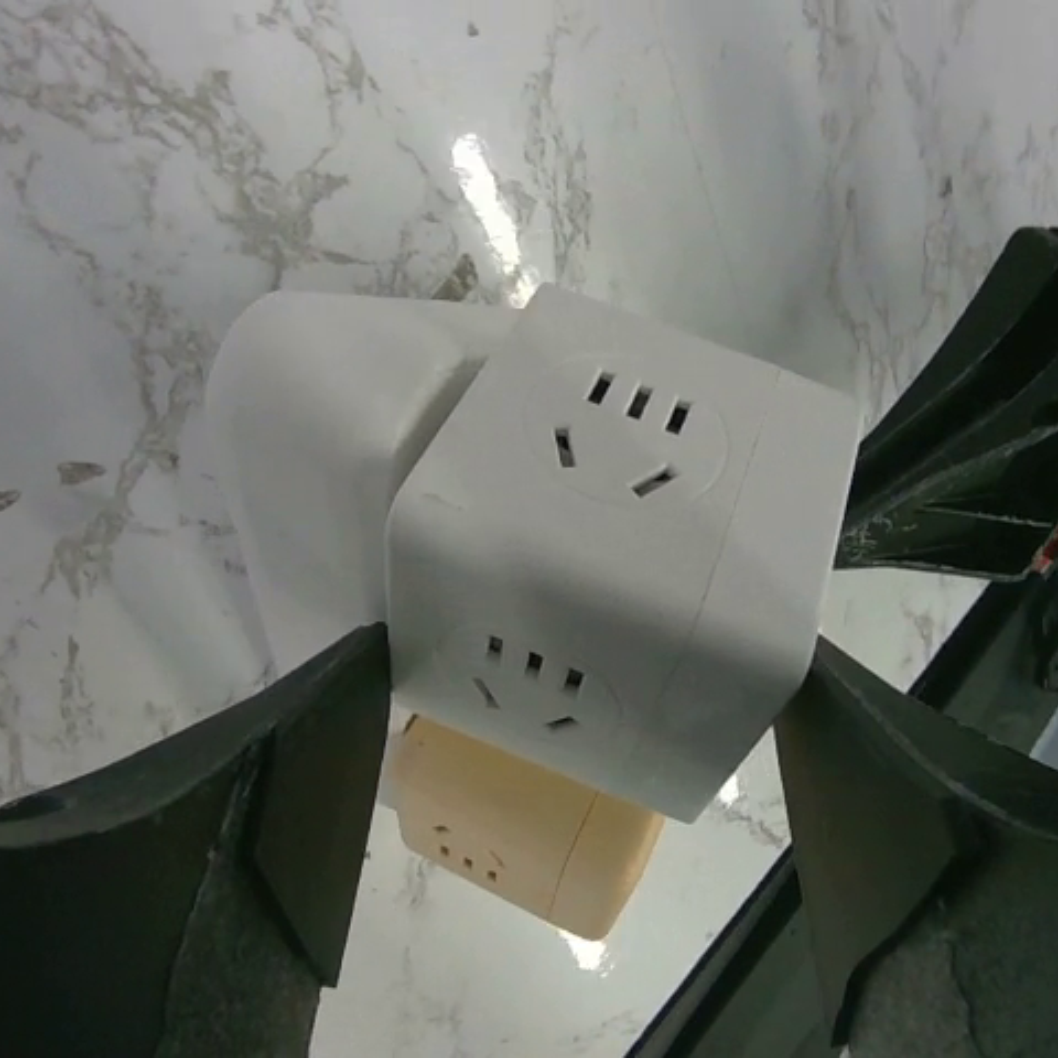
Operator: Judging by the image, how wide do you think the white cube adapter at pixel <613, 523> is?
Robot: 5.9 cm.
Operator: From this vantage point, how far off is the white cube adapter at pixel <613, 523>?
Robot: 12.1 cm.
